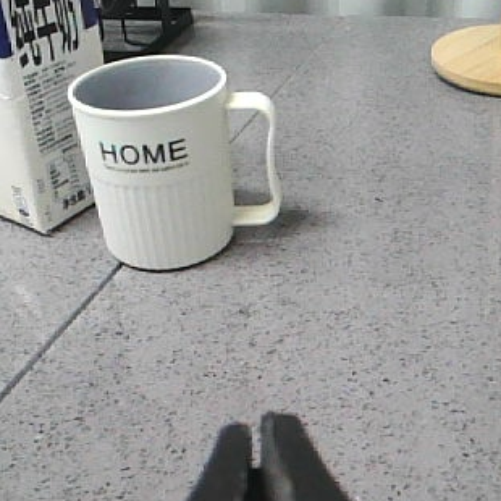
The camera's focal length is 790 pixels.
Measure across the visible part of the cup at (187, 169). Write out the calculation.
Actual size ≈ 11.3 cm
Edges: (160, 56), (209, 257)
Size in pixels = √((209 - 160)² + (257 - 56)²) = 207 px
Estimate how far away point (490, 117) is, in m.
0.57
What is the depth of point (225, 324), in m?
0.39
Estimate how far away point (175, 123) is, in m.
0.38
